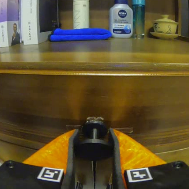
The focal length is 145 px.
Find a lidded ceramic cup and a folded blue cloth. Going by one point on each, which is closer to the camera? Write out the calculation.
Lidded ceramic cup: at (165, 26), depth ≈ 35.2 cm
Folded blue cloth: at (80, 34), depth ≈ 30.4 cm
Comparison: 30.4 < 35.2
Answer: folded blue cloth
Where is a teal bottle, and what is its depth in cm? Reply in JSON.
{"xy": [138, 15], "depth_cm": 34.7}
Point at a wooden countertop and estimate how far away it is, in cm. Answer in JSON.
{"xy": [103, 57], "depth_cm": 14.8}
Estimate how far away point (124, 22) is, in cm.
34.1
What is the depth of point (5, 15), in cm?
23.9
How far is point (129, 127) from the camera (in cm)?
14.3
